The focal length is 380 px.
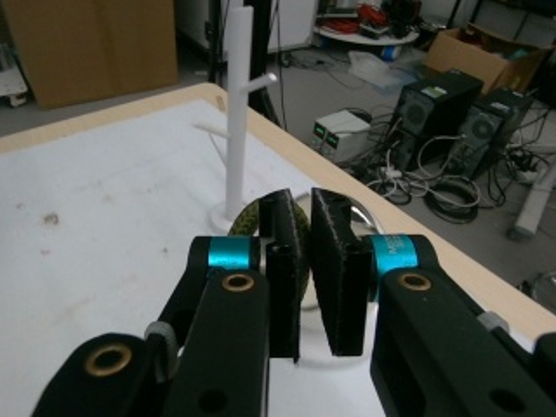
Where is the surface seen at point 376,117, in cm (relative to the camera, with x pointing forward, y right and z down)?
(211.7, 54.1, -50.6)

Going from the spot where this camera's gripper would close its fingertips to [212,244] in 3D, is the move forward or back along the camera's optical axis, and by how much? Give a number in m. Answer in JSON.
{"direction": "back", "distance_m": 0.026}

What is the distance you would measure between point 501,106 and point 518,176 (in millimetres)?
387

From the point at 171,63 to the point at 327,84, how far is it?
0.952 m

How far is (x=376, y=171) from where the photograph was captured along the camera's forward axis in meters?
1.682

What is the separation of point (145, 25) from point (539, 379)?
213.1cm

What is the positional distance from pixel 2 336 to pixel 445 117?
5.637 ft

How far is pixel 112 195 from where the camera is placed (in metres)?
0.503

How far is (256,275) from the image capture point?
71 mm

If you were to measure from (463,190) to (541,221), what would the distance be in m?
0.321

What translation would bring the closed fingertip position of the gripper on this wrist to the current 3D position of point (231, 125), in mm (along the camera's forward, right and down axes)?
(271, -51, -91)

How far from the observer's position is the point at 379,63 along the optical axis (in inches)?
104.69

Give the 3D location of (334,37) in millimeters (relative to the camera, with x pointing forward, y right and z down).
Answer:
(2629, 388, -1188)

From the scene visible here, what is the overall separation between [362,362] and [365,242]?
1.060 feet

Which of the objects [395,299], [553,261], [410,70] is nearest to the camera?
[395,299]

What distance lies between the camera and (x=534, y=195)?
1.595 m

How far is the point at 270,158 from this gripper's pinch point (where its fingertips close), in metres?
0.497

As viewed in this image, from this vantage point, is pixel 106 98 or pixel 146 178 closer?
pixel 146 178

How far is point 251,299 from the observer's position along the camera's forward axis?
6.4cm

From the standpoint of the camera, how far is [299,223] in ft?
0.354

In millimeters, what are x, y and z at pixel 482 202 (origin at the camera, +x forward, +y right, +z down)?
(1650, 872, -26)

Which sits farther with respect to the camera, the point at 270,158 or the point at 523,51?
the point at 523,51

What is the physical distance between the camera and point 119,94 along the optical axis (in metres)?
1.984

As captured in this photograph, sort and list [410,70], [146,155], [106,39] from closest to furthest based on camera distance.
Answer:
[146,155] → [106,39] → [410,70]

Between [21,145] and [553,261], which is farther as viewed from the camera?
[553,261]

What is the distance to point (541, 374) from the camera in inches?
2.21

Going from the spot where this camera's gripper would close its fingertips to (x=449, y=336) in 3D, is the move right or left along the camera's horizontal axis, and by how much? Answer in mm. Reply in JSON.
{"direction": "right", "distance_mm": 21}
